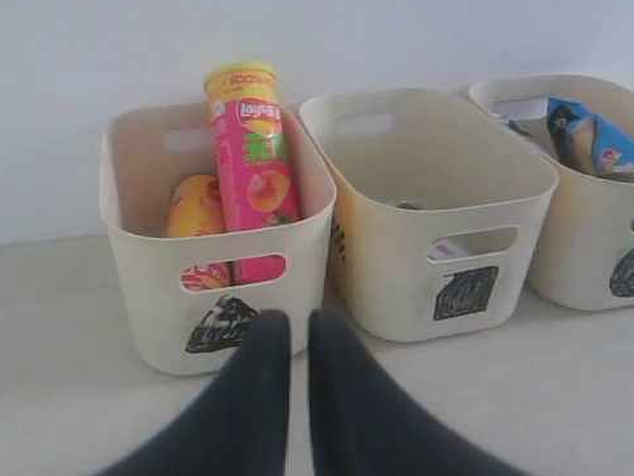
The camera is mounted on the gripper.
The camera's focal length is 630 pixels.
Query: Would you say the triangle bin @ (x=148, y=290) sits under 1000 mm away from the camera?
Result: yes
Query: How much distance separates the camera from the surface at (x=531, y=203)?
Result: 488 mm or so.
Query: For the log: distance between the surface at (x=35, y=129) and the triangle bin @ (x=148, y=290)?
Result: About 260 mm, straight-line.
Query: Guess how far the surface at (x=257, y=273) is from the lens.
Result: 508 mm from the camera.
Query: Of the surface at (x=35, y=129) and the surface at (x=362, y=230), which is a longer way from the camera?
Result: The surface at (x=35, y=129) is further away.
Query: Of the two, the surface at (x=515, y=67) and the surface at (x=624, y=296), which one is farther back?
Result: My answer is the surface at (x=515, y=67).
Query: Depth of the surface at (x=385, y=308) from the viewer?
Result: The depth is 542 mm.
